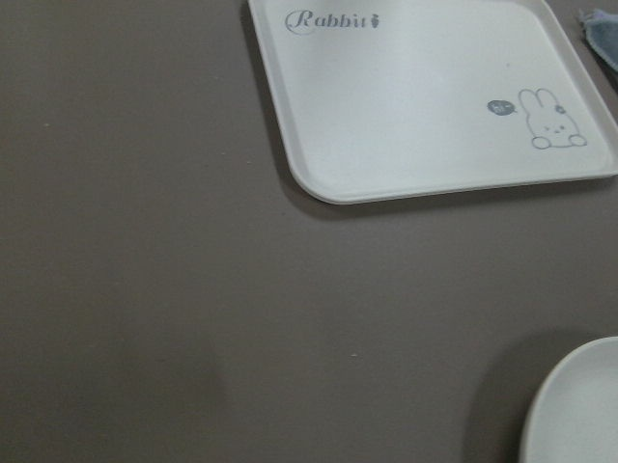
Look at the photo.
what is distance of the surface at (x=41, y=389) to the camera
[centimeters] 22.7 centimeters from the camera.
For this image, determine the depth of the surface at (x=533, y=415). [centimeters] It's about 25.7 centimeters away.
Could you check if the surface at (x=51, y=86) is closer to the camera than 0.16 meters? no
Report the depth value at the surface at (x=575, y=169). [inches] 14.9 inches.
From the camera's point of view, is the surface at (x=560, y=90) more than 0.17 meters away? yes
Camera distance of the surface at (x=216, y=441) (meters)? Approximately 0.236 meters.
